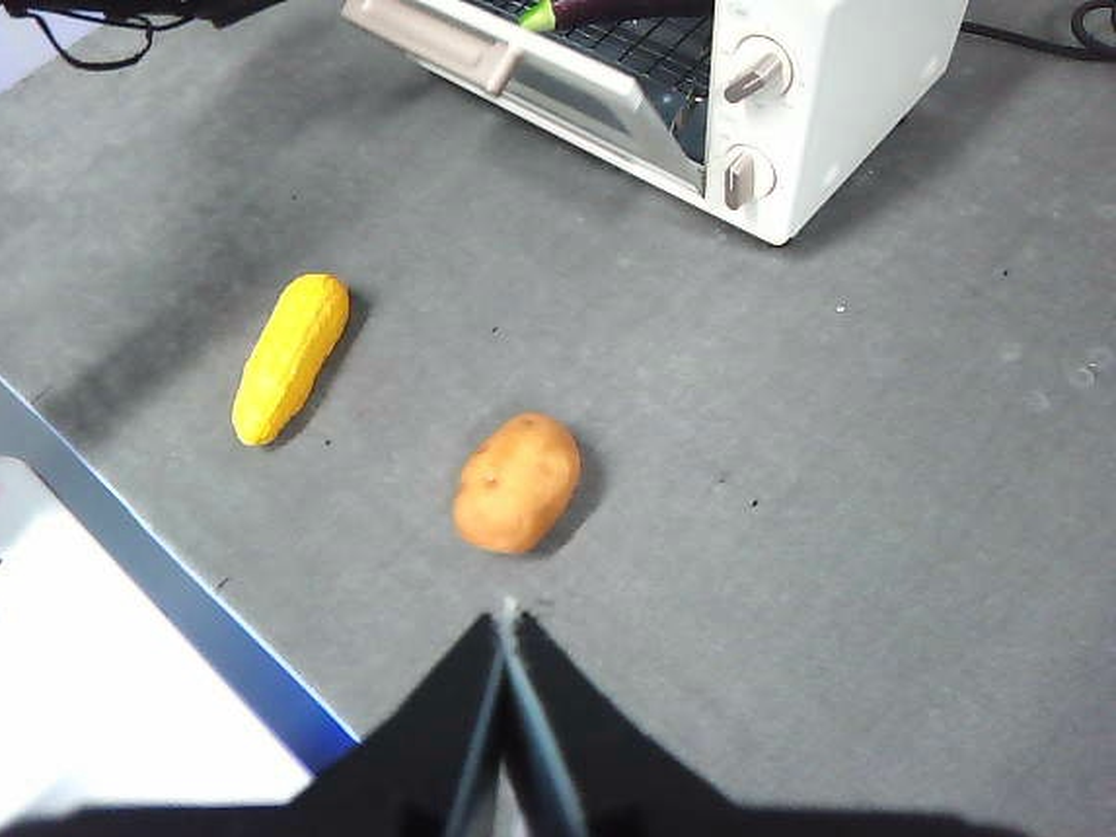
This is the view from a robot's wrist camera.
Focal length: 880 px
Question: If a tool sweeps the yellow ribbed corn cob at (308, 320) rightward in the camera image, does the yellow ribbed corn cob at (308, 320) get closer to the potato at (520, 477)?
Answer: yes

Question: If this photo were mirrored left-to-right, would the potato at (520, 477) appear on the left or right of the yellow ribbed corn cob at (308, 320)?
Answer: left

